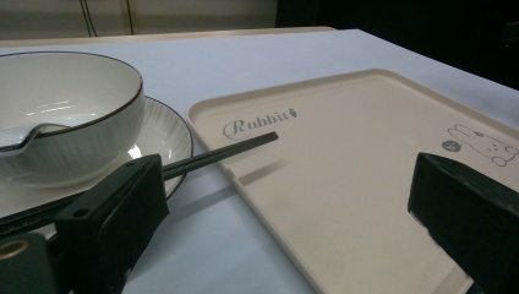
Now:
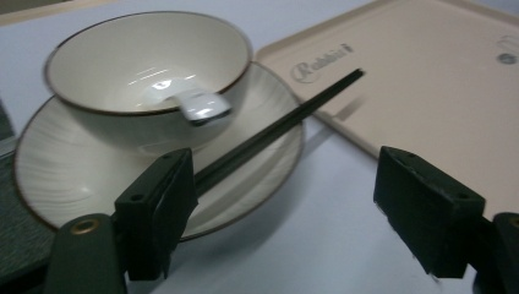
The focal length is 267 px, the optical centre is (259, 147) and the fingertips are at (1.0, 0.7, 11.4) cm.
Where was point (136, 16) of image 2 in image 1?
[36, 54]
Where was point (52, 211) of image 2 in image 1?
out of view
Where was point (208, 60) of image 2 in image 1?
[112, 102]
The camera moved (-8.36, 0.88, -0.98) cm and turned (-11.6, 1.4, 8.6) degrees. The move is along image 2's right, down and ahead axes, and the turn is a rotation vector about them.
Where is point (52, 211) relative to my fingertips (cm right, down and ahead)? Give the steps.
Same point in image 1: out of view, so can't triangulate
Depth ≈ 14.0 cm
Right of the camera ≈ -11.0 cm
Down from the camera ≈ 3.4 cm
Offset = (right, down, depth) - fingertips = (-11.0, 3.4, 14.0) - (1.0, 0.7, 11.4) = (-12.0, 2.7, 2.6) cm
Between the fingers? no
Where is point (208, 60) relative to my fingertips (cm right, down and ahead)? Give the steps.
Same point in image 1: (112, 102)
Lens distortion: small
With the camera's turn undone = (112, 102) rotated by (11.6, -1.4, -8.6) degrees = (86, 68)
Parallax in x = 86 - 208 = -122 px
Pixels from centre = 86 - 259 = -173 px
Depth = (focal length × move right - pixels from centre × move ahead) / parallax = (267 × (-8.36) - (-173) × (-0.98)) / (-122) = (-2232.12 - 169.54) / (-122) = -2401.66 / (-122) = 19.7 cm
Right of the camera = (x - centre x) × depth / focal length = (208 - 259) × 19.7 / 267 = -3.8 cm
Down from the camera = (y - centre y) × depth / focal length = (60 - 147) × 19.7 / 267 = -6.4 cm
Offset = (right, down, depth) - fingertips = (-3.8, -6.4, 19.7) - (1.0, 0.7, 11.4) = (-4.8, -7.1, 8.3) cm
Between the fingers? no
